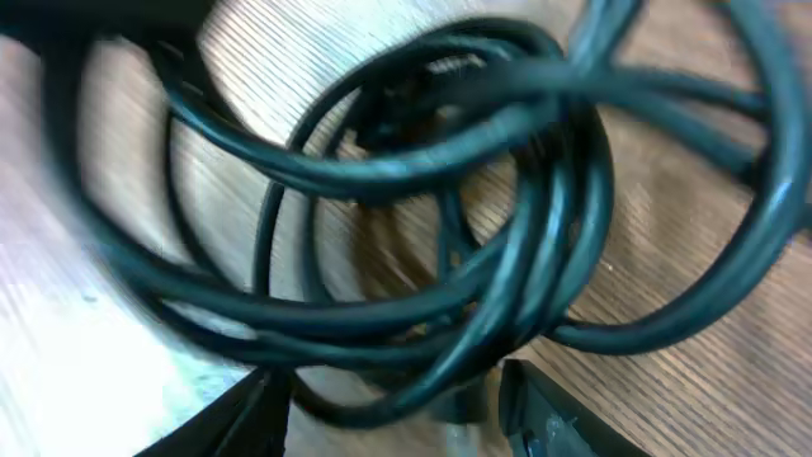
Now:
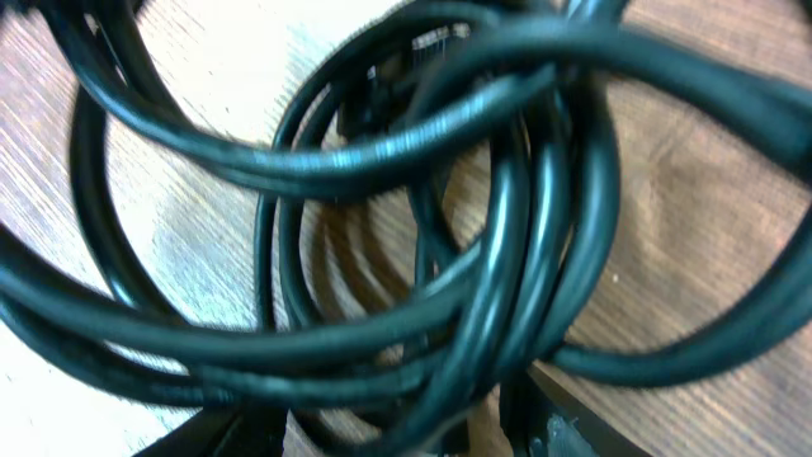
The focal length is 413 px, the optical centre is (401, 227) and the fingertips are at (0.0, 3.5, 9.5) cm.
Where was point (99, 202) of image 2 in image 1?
[169, 199]
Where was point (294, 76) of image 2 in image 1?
[317, 83]
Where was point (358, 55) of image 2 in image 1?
[379, 76]
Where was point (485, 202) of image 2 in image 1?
[500, 205]
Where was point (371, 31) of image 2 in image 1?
[392, 54]
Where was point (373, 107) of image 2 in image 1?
[389, 121]
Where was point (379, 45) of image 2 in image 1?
[399, 69]
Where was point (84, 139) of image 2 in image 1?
[161, 147]
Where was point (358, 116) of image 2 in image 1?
[373, 128]
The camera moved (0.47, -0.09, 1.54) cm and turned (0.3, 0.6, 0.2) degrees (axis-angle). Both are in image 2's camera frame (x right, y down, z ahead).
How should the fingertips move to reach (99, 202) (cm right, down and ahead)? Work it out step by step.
In image 1: (169, 199)
Lens distortion: small
With the camera's turn undone = (169, 199) rotated by (-0.3, -0.6, -0.2) degrees = (163, 202)
Parallax in x = 163 − 99 = 64 px
Pixels from centre = 163 − 401 = -238 px
Depth = (focal length × move right − pixels from centre × move ahead) ÷ parallax = (413 × 0.47 − (-238) × 1.54) ÷ 64 = (194.11 − (-366.52)) ÷ 64 = 560.63 ÷ 64 = 8.8 cm
Right of the camera = (x − centre x) × depth ÷ focal length = (99 − 401) × 8.8 ÷ 413 = -6.4 cm
Down from the camera = (y − centre y) × depth ÷ focal length = (202 − 227) × 8.8 ÷ 413 = -0.5 cm
From the fingertips = (right, down, depth) − fingertips = (-6.4, -0.5, 8.8) − (0.0, 3.5, 9.5) = (-6.4, -4.0, -0.7) cm
Between the fingers? no
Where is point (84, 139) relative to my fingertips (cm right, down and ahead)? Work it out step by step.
In image 1: (161, 147)
Lens distortion: small
With the camera's turn undone = (161, 147) rotated by (-0.3, -0.6, -0.2) degrees = (155, 150)
Parallax in x = 155 − 84 = 71 px
Pixels from centre = 155 − 401 = -246 px
Depth = (focal length × move right − pixels from centre × move ahead) ÷ parallax = (413 × 0.47 − (-246) × 1.54) ÷ 71 = (194.11 − (-378.84)) ÷ 71 = 572.95 ÷ 71 = 8.1 cm
Right of the camera = (x − centre x) × depth ÷ focal length = (84 − 401) × 8.1 ÷ 413 = -6.2 cm
Down from the camera = (y − centre y) × depth ÷ focal length = (139 − 227) × 8.1 ÷ 413 = -1.7 cm
From the fingertips = (right, down, depth) − fingertips = (-6.2, -1.7, 8.1) − (0.0, 3.5, 9.5) = (-6.2, -5.2, -1.4) cm
Between the fingers? no
